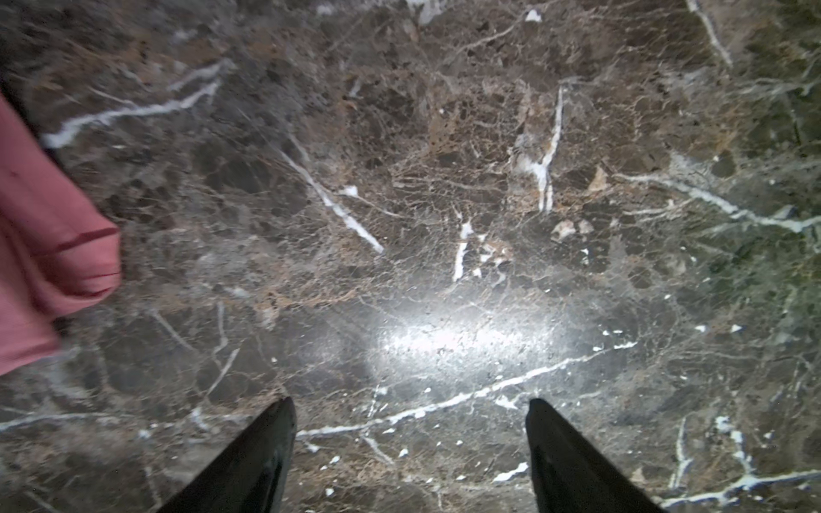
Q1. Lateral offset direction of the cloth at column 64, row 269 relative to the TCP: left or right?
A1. Left for the cloth at column 64, row 269.

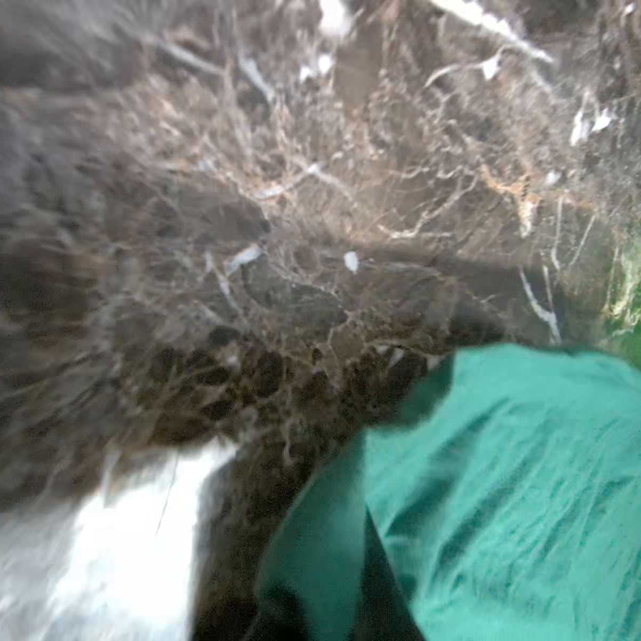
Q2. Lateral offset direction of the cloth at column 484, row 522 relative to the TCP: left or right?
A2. Right for the cloth at column 484, row 522.

